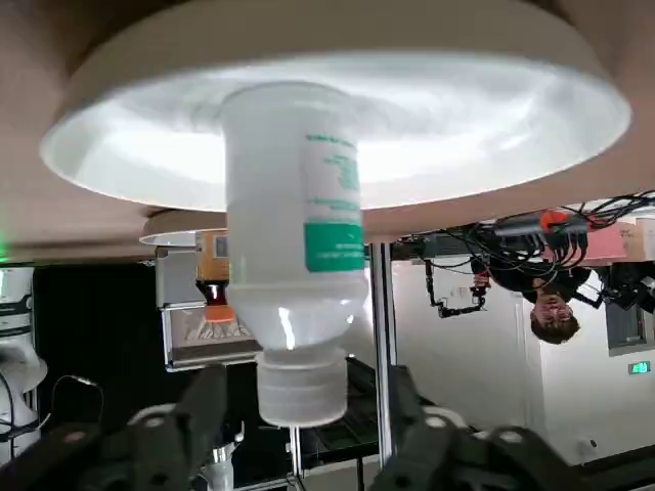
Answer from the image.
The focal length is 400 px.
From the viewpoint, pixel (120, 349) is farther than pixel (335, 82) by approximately 1.282 meters.
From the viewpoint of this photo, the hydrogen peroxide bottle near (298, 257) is 0.111 meters away.
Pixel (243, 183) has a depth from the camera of 0.117 meters.
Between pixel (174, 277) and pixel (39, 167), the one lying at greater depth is pixel (174, 277).
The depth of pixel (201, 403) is 0.118 meters.
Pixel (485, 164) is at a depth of 0.184 meters.
